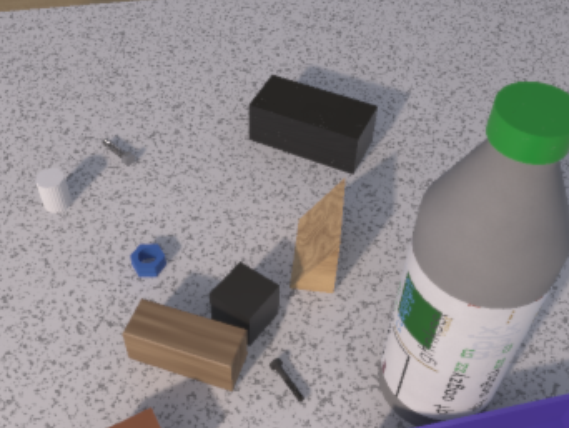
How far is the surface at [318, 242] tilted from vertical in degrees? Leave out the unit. 31
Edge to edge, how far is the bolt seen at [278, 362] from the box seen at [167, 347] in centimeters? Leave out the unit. 1.4
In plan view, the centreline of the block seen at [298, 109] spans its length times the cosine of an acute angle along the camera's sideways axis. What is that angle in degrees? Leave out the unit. 25
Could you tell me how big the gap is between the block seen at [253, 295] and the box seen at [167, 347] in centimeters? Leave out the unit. 0.6
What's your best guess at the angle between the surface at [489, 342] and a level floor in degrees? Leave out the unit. 90
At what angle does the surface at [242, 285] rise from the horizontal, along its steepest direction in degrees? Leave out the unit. 0
